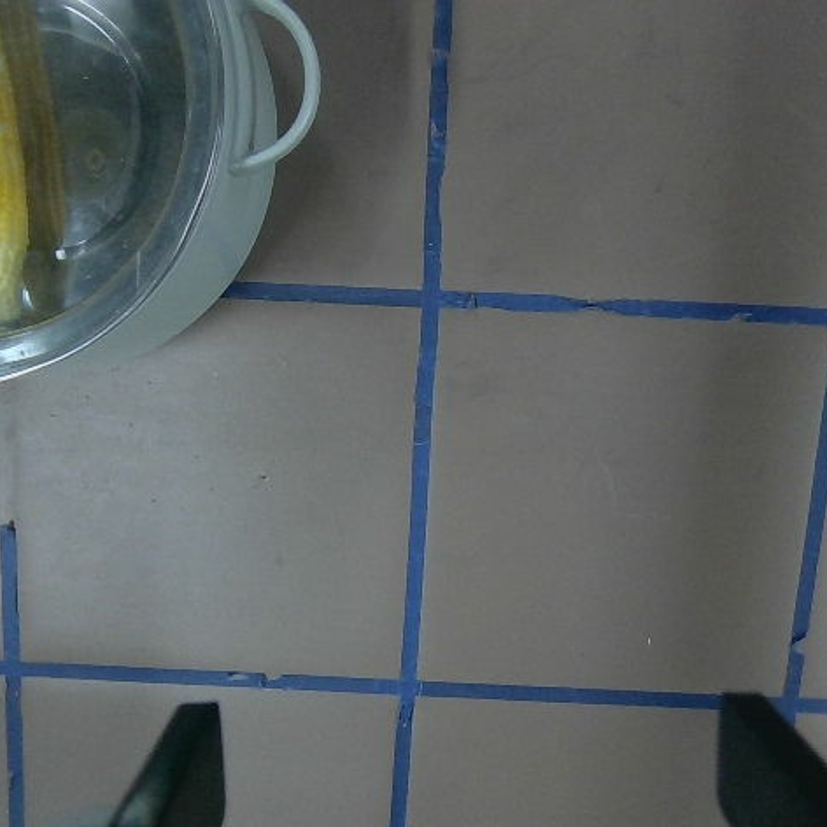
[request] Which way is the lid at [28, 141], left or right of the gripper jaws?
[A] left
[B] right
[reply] [A]
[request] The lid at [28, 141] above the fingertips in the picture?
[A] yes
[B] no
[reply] [A]
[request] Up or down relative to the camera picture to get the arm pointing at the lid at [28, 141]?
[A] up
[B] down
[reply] [A]
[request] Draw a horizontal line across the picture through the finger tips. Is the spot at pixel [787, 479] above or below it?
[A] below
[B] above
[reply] [B]
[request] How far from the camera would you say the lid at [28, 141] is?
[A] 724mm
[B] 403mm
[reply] [B]
